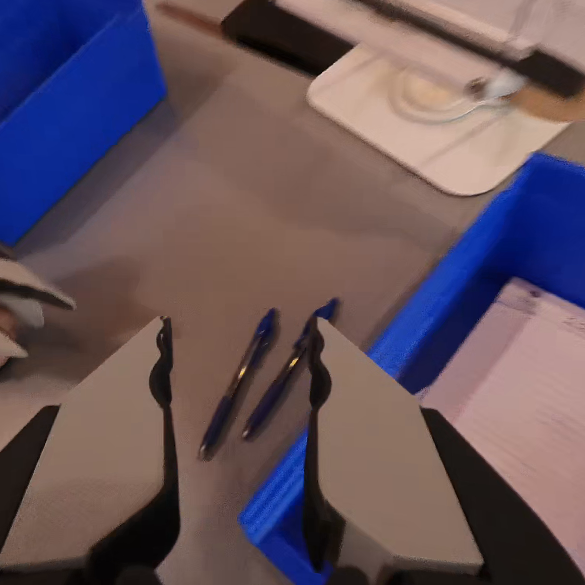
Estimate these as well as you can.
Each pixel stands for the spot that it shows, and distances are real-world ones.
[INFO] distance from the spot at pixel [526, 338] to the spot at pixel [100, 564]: 34.3 cm.
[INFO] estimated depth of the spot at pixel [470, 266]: 31.2 cm.
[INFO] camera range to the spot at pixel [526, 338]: 33.0 cm.
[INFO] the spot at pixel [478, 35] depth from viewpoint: 29.0 cm.
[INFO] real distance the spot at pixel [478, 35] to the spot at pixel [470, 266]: 13.8 cm.
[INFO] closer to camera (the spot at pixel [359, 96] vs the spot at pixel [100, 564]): The spot at pixel [100, 564].
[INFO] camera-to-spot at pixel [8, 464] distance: 6.6 cm.
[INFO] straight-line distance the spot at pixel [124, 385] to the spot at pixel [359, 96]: 45.2 cm.
